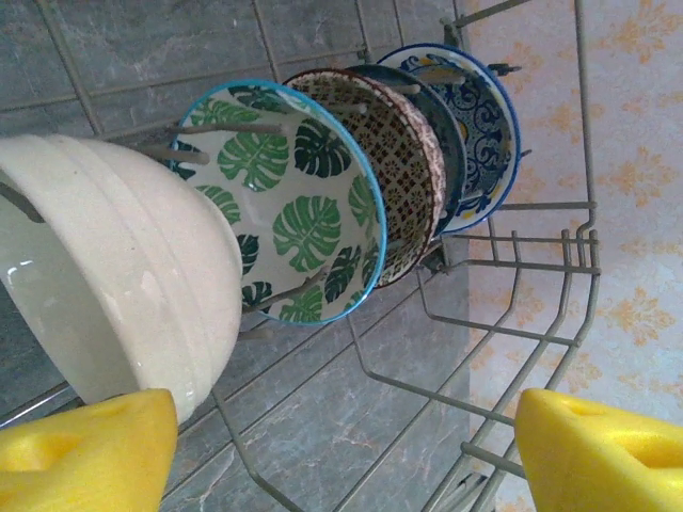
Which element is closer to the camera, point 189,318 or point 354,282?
point 189,318

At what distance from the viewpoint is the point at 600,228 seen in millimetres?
447

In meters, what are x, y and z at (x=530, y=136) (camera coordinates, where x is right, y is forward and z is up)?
(0.219, 0.490, 0.138)

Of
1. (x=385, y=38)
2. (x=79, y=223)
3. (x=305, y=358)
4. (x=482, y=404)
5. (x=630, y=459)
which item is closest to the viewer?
(x=630, y=459)

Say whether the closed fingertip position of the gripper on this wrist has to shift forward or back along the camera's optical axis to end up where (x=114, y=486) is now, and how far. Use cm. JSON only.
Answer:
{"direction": "back", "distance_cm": 2.3}

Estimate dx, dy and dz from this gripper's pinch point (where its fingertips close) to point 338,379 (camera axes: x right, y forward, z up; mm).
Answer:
(-6, 255, -71)

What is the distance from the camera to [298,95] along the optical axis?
0.17m

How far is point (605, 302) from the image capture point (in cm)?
44.9

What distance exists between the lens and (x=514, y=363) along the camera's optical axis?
52.4 cm

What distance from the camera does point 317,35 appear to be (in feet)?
1.04

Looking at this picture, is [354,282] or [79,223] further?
[354,282]

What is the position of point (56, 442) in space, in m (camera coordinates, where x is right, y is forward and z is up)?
(-0.050, 0.071, -0.032)

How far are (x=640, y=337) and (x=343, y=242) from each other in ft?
1.23

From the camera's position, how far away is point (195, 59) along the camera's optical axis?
252mm

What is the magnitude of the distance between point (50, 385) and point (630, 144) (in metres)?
0.52

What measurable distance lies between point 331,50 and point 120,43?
16.0cm

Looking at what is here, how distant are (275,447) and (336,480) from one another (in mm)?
80

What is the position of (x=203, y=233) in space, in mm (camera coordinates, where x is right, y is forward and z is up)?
(-47, 138, 6)

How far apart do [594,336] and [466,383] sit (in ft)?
0.50

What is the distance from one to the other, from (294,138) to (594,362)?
428mm

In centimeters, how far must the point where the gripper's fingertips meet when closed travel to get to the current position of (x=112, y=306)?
6.4

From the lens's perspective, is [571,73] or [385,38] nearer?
[385,38]

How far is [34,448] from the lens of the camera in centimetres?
7.1

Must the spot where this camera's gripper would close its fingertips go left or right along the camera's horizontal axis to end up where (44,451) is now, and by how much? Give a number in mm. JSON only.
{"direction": "left", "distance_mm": 52}

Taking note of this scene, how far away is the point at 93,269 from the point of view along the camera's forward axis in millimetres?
103

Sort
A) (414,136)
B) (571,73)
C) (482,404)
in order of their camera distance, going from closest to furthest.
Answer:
(414,136) < (571,73) < (482,404)

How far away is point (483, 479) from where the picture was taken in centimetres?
55.8
